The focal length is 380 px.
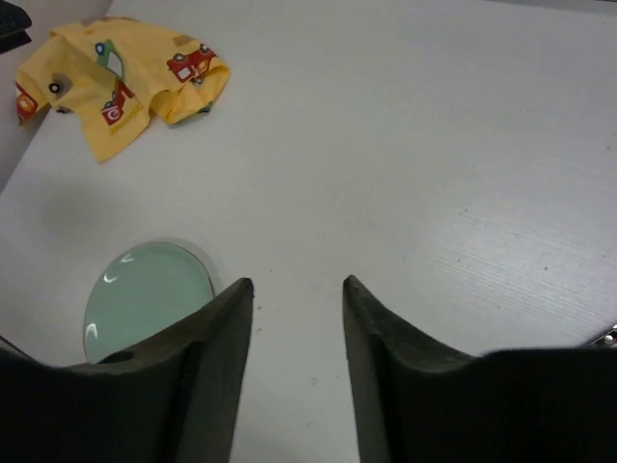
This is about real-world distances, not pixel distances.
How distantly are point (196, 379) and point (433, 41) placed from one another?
54.8cm

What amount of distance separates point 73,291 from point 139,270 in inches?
4.77

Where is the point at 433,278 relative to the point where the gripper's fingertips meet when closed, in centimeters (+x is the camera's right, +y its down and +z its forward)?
(14.3, 3.0, 27.7)

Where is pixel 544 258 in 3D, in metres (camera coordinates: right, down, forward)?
(0.248, 0.026, 0.400)

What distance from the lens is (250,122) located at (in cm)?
54.8

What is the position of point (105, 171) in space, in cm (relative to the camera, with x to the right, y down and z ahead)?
(-32.6, -10.0, 60.1)

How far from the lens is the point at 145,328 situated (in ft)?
1.635

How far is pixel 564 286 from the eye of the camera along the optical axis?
0.389m

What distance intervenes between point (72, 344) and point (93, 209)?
202 millimetres

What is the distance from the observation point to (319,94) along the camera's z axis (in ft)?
1.733

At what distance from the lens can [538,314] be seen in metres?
0.389

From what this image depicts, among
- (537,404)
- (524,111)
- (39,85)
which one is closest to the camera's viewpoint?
(537,404)

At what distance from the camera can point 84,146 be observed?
0.629 metres

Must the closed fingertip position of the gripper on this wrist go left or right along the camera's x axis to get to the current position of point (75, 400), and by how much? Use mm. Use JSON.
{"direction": "left", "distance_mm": 21}

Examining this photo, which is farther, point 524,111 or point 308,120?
point 308,120

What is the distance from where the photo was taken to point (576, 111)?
0.430 metres

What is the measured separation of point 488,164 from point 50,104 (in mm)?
689

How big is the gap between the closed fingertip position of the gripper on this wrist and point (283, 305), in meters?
0.324

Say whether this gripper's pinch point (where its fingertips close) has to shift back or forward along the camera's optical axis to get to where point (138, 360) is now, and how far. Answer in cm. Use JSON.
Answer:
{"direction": "back", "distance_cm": 7.8}

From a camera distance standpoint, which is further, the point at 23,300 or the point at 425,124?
the point at 23,300

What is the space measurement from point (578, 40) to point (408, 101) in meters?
0.208

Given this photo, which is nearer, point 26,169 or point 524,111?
point 524,111

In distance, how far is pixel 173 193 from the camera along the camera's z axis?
553 millimetres

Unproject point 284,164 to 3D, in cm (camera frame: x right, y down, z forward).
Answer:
(-3.4, -9.4, 51.4)

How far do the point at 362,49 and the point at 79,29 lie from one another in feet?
1.464

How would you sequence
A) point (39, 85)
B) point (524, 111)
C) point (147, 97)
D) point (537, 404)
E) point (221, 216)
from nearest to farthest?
point (537, 404) → point (524, 111) → point (221, 216) → point (147, 97) → point (39, 85)

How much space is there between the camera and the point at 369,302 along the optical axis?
113 mm
